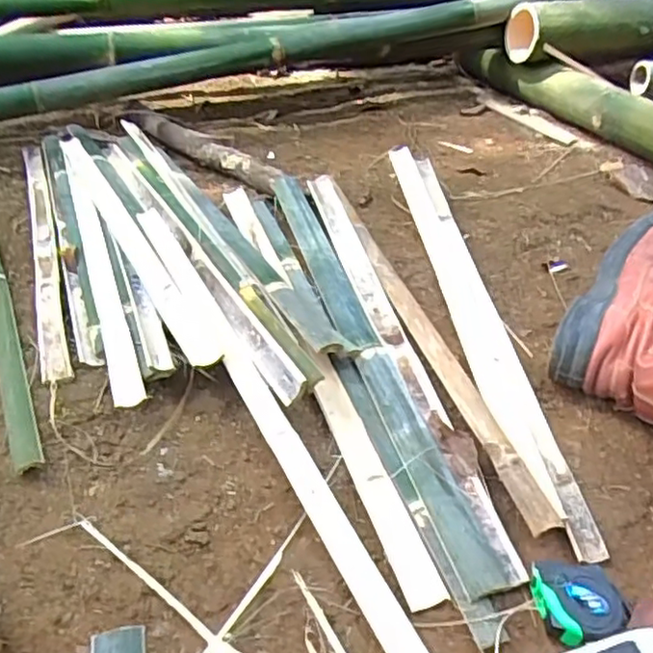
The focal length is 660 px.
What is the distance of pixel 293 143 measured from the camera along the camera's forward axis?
1.443 metres

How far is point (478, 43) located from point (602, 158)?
500 mm

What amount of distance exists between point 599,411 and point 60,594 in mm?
611

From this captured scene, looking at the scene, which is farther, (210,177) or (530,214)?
(210,177)

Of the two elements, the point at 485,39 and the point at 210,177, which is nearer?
the point at 210,177

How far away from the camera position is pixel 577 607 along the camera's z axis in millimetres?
559

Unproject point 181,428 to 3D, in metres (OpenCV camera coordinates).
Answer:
(-0.162, 0.113, 0.730)

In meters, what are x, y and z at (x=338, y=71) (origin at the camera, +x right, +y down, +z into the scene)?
(0.034, -0.726, 1.866)

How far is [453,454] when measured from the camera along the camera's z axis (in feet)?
2.267

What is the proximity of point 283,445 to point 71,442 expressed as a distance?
22.7 centimetres

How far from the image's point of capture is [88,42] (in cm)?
142.1

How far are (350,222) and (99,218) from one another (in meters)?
0.393

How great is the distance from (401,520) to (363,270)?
0.416 m

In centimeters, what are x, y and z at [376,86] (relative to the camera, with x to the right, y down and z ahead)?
(13.3, -64.5, 175.9)

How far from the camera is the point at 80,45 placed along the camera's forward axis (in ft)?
4.678

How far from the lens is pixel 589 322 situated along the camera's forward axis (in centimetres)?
77.0

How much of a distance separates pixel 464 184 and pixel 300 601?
875 millimetres

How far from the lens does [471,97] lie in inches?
64.03

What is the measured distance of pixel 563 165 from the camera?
4.291 feet

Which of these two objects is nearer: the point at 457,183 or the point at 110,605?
the point at 110,605

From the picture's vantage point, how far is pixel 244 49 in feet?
4.602

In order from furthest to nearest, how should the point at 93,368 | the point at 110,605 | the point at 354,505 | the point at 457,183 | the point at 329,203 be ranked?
the point at 457,183 > the point at 329,203 > the point at 93,368 > the point at 354,505 > the point at 110,605

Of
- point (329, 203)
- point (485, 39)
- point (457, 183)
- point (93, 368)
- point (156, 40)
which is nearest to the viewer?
point (93, 368)
